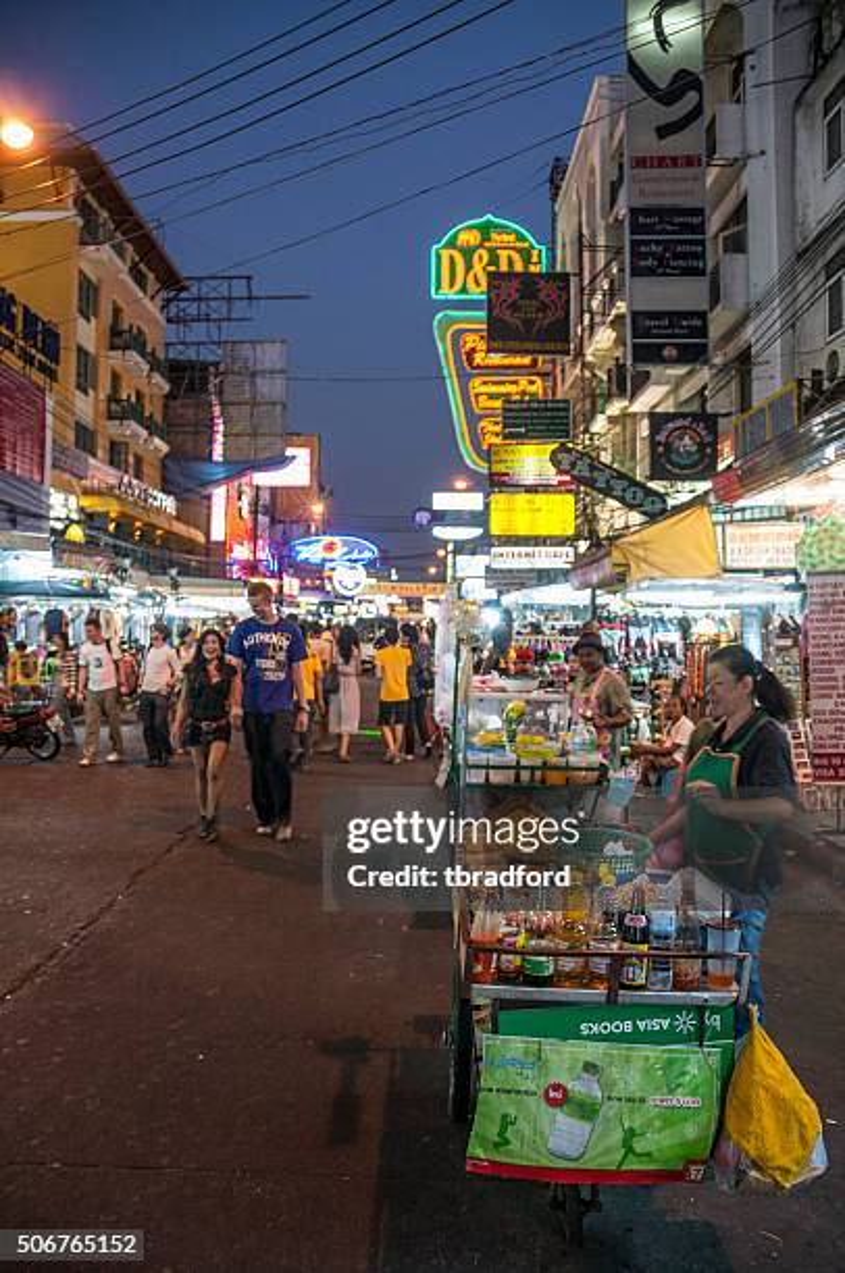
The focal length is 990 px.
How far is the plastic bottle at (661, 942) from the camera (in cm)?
311.5
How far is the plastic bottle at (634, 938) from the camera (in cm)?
309.4
